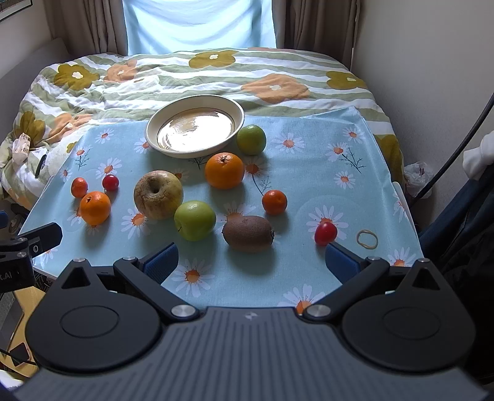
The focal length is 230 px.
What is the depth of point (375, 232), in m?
0.314
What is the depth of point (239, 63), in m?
1.068
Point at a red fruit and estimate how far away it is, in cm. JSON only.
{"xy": [326, 231], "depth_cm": 29.6}
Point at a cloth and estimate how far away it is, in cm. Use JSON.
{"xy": [333, 174], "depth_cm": 38.8}
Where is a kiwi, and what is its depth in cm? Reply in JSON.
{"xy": [246, 233], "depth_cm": 28.6}
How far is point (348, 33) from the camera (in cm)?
115.9
